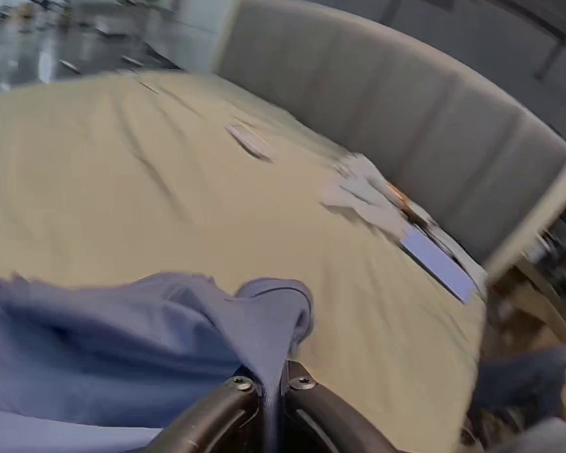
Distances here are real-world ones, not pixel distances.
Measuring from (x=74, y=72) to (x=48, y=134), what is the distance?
105.76 inches

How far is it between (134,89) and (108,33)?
5.457 metres

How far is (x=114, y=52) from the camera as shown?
3.002 meters

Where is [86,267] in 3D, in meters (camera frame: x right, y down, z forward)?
(-0.188, 0.037, 0.225)

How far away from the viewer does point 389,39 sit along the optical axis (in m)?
0.554

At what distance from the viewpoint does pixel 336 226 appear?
0.433 m

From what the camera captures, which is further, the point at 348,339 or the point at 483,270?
the point at 483,270

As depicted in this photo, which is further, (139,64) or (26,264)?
(139,64)

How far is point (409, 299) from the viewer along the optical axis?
0.362m

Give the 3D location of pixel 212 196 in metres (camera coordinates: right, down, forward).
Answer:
(-0.097, -0.043, 0.381)

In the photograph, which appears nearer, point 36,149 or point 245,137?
point 36,149

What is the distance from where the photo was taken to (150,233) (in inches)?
11.39

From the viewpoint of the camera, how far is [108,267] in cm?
23.5

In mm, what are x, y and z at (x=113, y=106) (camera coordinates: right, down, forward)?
(-368, -271, 513)

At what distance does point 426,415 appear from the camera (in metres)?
0.227

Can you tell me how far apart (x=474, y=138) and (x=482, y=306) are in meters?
0.355

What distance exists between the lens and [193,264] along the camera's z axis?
0.918ft

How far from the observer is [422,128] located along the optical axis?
0.577 metres

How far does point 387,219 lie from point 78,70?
3.132 meters

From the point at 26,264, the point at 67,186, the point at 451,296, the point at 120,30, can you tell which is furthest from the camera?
the point at 120,30

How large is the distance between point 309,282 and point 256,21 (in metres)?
0.867

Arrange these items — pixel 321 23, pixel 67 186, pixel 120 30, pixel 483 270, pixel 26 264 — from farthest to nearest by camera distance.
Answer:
1. pixel 120 30
2. pixel 321 23
3. pixel 483 270
4. pixel 67 186
5. pixel 26 264

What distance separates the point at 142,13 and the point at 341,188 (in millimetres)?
3221
